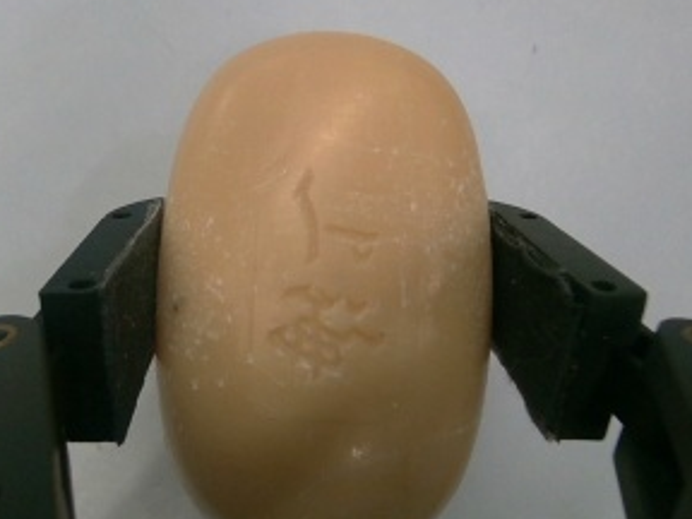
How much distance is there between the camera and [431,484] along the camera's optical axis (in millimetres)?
82

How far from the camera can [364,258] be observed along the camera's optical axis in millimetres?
77

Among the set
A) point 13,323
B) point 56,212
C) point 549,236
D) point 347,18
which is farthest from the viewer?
point 347,18

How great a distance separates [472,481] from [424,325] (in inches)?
3.02

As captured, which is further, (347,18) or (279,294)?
(347,18)

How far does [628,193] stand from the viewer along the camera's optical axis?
0.508 ft

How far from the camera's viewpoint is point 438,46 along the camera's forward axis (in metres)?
0.16

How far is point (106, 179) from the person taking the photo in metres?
0.14

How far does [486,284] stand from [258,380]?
0.138 ft

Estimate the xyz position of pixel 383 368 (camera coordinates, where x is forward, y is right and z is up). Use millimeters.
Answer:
(77, 5, -16)

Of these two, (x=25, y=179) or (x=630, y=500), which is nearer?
(x=630, y=500)

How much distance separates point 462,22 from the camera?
15.8cm

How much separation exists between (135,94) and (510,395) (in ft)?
0.43

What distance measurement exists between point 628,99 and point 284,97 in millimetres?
122

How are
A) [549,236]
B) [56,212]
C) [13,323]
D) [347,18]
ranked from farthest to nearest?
[347,18] > [56,212] > [549,236] > [13,323]

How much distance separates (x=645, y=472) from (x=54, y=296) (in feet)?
0.27

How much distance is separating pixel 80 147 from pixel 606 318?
0.13m

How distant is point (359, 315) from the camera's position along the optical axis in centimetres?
7.6

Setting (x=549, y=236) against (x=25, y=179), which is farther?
(x=25, y=179)

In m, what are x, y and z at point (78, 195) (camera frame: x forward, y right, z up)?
(0.136, -0.074, 0.018)

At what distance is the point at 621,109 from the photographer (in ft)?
0.52

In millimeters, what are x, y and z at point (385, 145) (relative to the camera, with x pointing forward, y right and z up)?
(81, 6, 17)

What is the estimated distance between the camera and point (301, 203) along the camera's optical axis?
0.08m
